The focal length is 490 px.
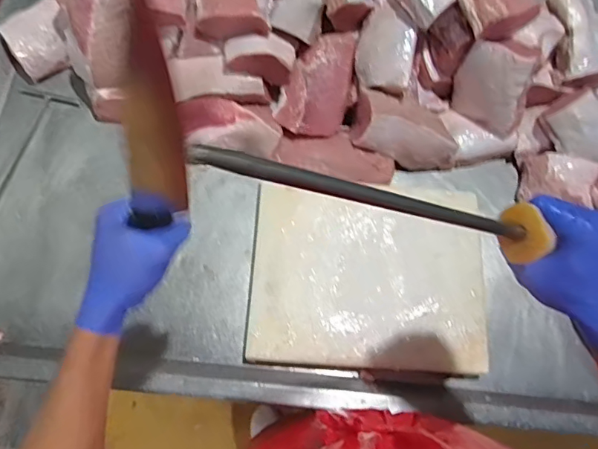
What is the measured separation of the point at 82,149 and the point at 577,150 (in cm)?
80.7

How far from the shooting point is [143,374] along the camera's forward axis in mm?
701

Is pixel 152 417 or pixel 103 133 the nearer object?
pixel 103 133

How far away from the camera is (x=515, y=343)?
73.8 centimetres

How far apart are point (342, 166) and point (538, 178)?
32.7 centimetres

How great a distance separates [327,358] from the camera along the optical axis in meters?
0.713

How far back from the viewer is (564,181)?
78.7 centimetres

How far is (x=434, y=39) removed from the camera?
0.809 metres

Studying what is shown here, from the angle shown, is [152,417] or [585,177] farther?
[152,417]

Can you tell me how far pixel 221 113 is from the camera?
77.7 cm

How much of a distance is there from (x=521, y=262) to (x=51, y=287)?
0.667 metres

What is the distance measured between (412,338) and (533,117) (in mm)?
423

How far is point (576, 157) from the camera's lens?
77.6 centimetres

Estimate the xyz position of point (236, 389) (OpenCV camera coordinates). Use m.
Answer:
(-0.089, 0.237, 0.702)

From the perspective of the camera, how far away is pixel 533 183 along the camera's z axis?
0.814m

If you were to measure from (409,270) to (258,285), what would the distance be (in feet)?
0.763

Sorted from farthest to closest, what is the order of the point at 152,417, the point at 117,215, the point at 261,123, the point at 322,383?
1. the point at 152,417
2. the point at 261,123
3. the point at 322,383
4. the point at 117,215

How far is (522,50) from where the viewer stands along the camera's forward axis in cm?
72.6

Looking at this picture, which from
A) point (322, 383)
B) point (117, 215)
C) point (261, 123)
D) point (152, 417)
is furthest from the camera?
point (152, 417)

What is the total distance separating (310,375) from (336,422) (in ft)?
0.513

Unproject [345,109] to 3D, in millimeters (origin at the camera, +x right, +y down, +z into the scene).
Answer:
(77, -190, 817)

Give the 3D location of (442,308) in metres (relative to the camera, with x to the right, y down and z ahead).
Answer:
(0.217, 0.127, 0.732)

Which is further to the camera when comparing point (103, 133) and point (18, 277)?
point (103, 133)
